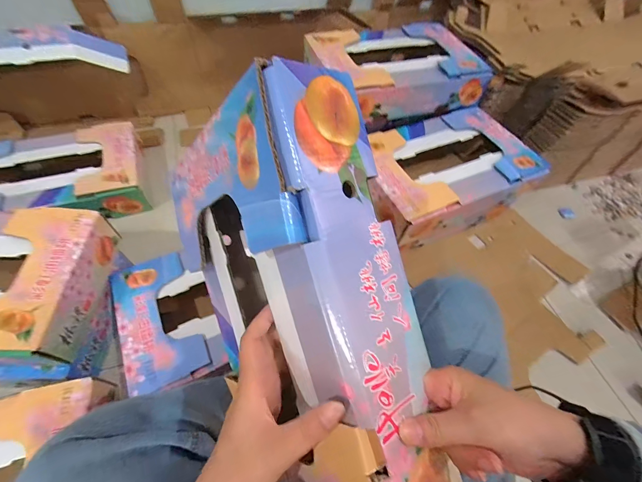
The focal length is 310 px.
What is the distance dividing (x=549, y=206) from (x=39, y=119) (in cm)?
156.1

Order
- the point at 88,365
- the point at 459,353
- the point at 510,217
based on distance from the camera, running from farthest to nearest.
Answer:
1. the point at 510,217
2. the point at 88,365
3. the point at 459,353

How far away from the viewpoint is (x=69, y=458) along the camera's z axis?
0.954 feet

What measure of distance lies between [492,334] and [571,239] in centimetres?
73.7

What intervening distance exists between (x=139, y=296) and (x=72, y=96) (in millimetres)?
746

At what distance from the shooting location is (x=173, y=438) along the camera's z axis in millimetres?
342

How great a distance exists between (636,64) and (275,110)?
48.98 inches

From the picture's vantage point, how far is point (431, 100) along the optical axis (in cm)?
74.0

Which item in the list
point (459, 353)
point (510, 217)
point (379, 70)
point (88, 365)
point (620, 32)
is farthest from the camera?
point (620, 32)

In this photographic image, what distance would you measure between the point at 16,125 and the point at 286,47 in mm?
827

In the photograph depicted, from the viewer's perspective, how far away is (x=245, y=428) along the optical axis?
221mm

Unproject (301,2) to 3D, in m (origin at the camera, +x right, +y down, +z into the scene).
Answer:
(-0.103, -1.279, 1.654)

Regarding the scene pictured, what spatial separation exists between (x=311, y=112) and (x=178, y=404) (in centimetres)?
37.2

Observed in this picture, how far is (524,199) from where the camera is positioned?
969 mm

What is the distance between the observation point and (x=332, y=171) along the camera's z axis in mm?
232

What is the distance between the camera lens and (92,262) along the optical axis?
0.55 metres

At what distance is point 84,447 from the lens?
0.990ft

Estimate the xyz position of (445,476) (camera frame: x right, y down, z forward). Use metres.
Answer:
(0.104, 0.196, 0.257)

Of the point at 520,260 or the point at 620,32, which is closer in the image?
the point at 520,260

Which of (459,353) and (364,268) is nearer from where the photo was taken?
(364,268)

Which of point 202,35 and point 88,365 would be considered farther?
point 202,35

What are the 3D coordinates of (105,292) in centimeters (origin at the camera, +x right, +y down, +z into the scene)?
(-41.5, 9.9, 59.3)

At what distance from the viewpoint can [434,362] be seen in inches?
15.16
